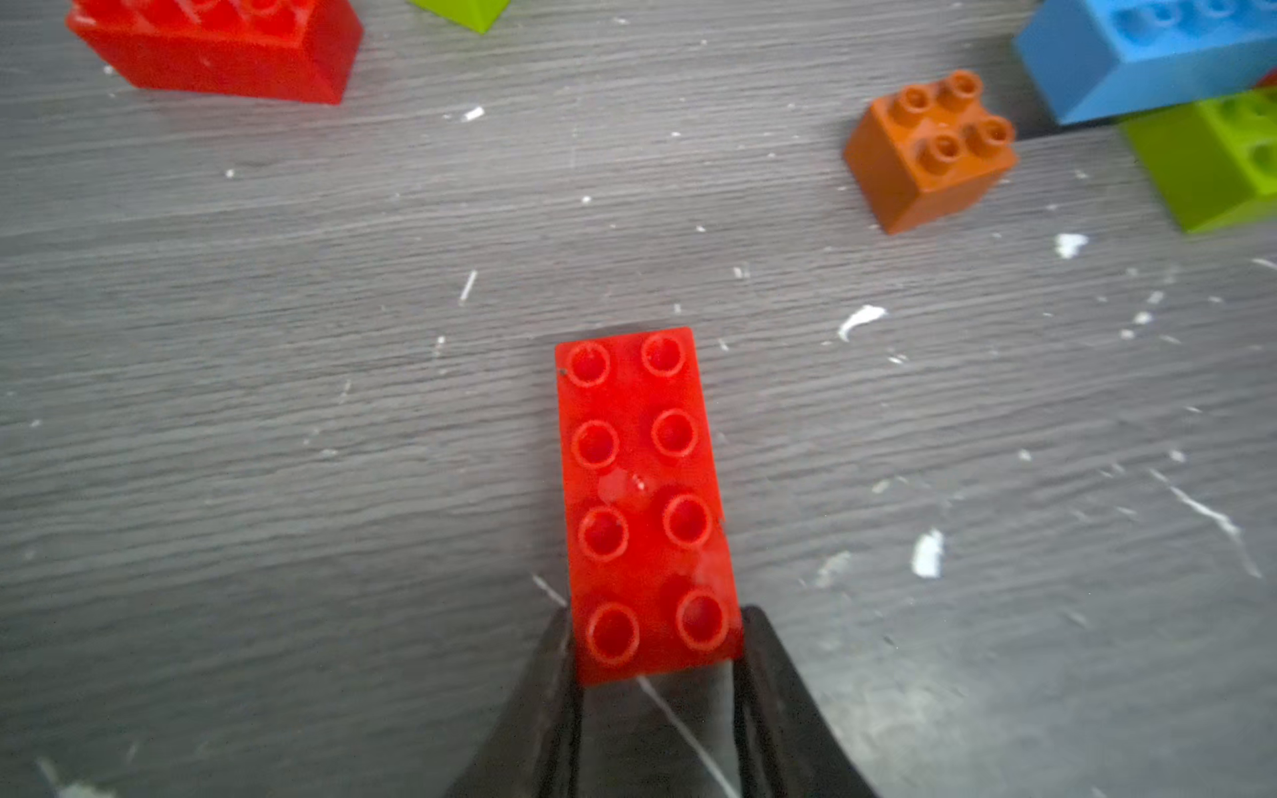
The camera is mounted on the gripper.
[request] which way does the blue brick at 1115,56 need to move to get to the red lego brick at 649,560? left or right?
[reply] Left.
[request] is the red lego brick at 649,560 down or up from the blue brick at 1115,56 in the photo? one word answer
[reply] Down.
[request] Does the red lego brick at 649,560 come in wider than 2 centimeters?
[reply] Yep.
